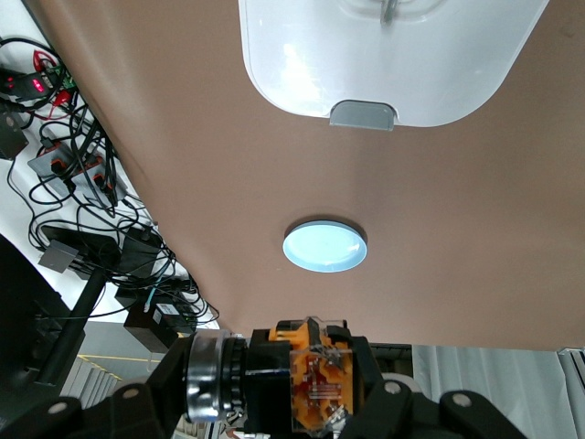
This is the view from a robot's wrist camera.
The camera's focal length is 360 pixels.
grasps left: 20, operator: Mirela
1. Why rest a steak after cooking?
Resting lets the juices settle so that less runs out when the steak is cut.
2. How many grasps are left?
There are 20 grasps left.
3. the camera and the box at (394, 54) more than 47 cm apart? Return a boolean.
False
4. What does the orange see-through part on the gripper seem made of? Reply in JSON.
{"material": "plastic"}
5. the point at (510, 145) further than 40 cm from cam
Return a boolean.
True
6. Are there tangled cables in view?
Yes, there is a tangle of cables on the left.
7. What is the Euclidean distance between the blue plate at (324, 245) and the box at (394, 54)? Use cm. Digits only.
52
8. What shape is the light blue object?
The light blue object is round.
